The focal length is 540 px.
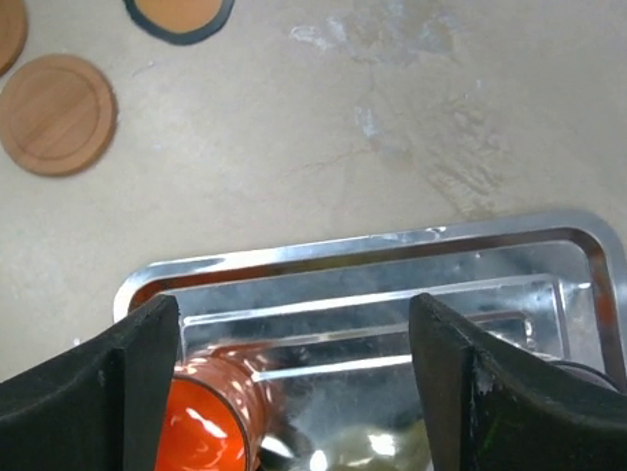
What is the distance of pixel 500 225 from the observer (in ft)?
1.21

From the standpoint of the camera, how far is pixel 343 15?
394 mm

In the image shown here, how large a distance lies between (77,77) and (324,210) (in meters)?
0.21

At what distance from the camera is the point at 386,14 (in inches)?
15.48

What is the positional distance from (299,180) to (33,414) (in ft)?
1.06

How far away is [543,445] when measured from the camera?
7.0 centimetres

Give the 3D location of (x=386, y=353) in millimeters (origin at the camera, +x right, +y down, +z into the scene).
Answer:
(50, 82, 373)

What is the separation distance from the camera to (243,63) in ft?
1.29

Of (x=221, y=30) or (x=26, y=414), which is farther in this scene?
(x=221, y=30)

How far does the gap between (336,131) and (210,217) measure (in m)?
0.11

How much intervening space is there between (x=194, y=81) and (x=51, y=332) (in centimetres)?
21.0

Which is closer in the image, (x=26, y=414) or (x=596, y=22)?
(x=26, y=414)

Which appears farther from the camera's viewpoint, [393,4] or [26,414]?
[393,4]

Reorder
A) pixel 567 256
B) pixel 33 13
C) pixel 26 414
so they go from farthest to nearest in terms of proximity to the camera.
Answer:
pixel 33 13
pixel 567 256
pixel 26 414

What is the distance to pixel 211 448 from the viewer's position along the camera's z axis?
28.9 centimetres

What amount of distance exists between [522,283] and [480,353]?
298 mm

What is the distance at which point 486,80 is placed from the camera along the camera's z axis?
1.269 feet

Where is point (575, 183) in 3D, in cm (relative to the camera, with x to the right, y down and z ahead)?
(18.2, -3.6, 37.9)

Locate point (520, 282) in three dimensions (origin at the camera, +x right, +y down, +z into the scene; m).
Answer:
(0.142, 0.032, 0.373)

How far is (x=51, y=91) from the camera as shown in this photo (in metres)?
0.39

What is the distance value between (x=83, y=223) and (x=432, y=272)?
25.4 cm

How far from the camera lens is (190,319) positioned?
1.243ft

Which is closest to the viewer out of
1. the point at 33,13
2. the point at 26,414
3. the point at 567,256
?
the point at 26,414
